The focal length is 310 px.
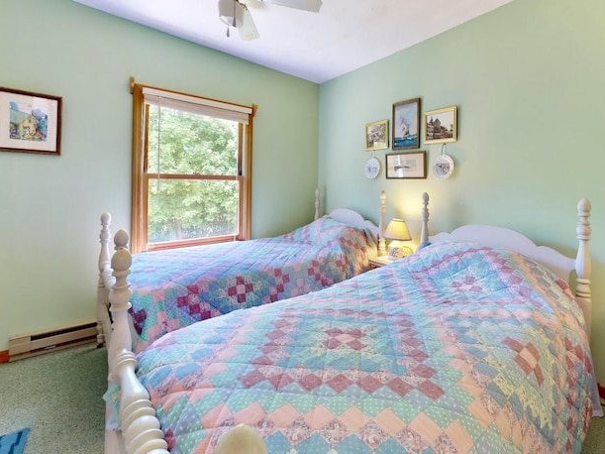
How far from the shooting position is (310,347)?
3.53 feet

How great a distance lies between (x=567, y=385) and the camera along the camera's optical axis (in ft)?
4.04

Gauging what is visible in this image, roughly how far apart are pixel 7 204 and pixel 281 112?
2.64 meters

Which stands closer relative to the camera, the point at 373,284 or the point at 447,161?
the point at 373,284

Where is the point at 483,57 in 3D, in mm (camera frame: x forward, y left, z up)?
(2339, -1401, 1305)

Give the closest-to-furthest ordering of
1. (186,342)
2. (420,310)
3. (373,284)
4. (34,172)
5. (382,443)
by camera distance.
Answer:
1. (382,443)
2. (186,342)
3. (420,310)
4. (373,284)
5. (34,172)

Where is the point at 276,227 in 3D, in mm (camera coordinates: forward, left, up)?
(3706, 311, -7)

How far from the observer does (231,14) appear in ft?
6.15

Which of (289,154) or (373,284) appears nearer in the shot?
(373,284)

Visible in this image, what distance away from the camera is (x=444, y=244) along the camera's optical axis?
2.16m

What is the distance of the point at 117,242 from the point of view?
1186 mm

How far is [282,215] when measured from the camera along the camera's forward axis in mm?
3736

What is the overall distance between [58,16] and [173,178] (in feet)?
4.72

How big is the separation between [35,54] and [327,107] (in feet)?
9.12

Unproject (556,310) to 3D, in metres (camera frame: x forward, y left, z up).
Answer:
(1.45, -1.23, -0.40)

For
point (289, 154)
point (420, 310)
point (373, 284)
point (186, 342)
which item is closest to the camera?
point (186, 342)

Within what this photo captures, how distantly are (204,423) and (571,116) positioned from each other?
2571 millimetres

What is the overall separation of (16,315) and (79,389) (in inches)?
35.3

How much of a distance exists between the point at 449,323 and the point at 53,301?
2851 millimetres

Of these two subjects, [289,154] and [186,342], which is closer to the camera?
[186,342]

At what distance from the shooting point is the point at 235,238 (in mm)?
3429

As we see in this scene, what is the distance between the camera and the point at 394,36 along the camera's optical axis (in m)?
2.69

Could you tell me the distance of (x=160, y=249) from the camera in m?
2.94
